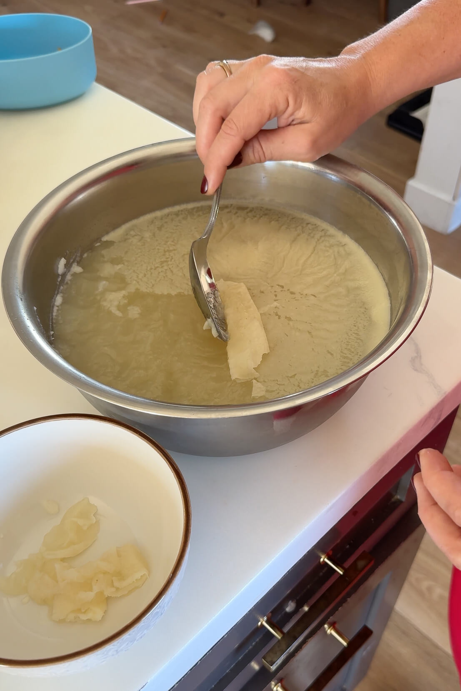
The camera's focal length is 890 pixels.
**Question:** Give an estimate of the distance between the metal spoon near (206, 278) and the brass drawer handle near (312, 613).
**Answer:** 10.0 inches

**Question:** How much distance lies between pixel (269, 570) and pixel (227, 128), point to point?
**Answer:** The distance is about 11.8 inches.

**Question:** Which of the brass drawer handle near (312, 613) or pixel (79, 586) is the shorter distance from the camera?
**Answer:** That would be pixel (79, 586).

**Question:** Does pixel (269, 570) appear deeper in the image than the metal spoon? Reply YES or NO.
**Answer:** NO.

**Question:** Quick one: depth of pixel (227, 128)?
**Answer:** The depth is 24.2 inches.

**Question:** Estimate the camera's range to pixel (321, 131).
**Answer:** Pixel (321, 131) sits about 24.9 inches away.

